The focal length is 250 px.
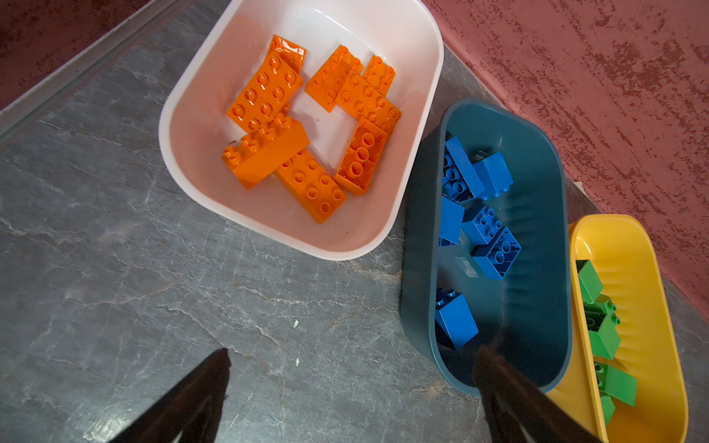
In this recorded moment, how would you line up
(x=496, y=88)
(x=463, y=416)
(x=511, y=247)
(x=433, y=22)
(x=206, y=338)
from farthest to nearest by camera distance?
(x=496, y=88)
(x=511, y=247)
(x=463, y=416)
(x=433, y=22)
(x=206, y=338)

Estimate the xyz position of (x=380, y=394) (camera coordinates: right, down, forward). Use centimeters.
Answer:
(2.6, 15.3, 23.3)

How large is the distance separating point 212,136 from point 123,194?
76mm

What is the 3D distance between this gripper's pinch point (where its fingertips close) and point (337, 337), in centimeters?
14.3

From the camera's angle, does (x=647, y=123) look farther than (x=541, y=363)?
Yes

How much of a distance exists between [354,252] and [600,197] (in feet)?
1.586

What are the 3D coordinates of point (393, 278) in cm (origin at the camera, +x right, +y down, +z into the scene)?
(4.3, 5.7, 25.6)

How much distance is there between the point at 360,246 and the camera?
18.0 centimetres

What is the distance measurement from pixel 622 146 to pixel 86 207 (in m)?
0.591

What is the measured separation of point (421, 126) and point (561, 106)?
276 millimetres

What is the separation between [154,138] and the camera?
0.660ft

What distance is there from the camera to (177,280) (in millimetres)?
193

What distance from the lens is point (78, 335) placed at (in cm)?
16.9

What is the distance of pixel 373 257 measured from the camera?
0.826ft

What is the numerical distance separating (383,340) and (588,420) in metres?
0.217

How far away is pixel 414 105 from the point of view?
23.8 centimetres

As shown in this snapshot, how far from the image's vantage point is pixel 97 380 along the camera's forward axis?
16.9 centimetres

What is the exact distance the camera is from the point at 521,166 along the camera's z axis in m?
0.299

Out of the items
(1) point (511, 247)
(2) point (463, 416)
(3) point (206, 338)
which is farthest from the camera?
(1) point (511, 247)

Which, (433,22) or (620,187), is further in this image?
(620,187)

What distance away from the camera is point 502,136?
27.9 centimetres

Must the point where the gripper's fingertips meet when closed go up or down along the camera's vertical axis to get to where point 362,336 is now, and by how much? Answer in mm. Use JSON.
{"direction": "down", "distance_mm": 52}

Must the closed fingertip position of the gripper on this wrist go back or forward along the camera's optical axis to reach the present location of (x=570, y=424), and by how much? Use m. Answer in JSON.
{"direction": "back", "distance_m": 0.034}

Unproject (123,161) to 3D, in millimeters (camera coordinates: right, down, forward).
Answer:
(-176, -42, 192)

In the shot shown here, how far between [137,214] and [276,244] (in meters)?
0.105

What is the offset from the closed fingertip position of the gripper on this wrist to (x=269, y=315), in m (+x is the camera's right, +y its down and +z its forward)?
(-0.069, 0.025, 0.117)

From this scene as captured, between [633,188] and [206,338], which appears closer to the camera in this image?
[206,338]
